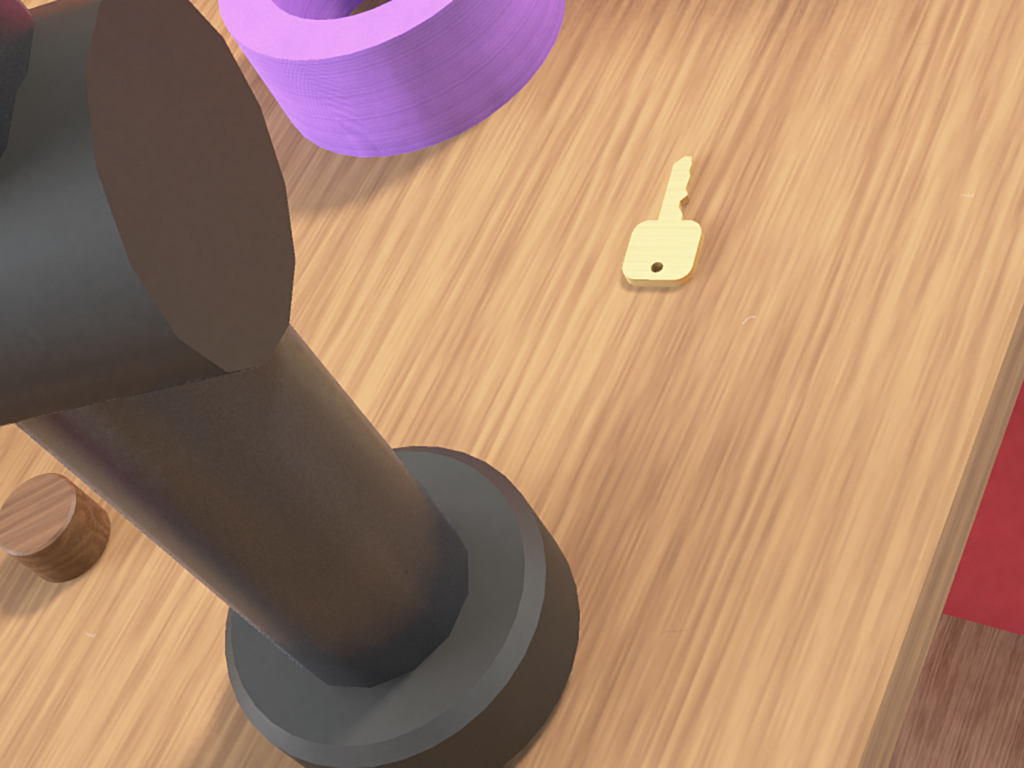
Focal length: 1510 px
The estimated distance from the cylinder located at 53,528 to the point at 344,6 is 23 cm.
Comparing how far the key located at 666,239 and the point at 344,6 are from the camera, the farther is the point at 344,6.
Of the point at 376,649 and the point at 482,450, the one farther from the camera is the point at 482,450.
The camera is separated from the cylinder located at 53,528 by 45 cm.
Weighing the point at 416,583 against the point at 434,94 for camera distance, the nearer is the point at 416,583.
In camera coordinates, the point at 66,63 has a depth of 23 cm.
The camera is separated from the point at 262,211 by 27 cm.
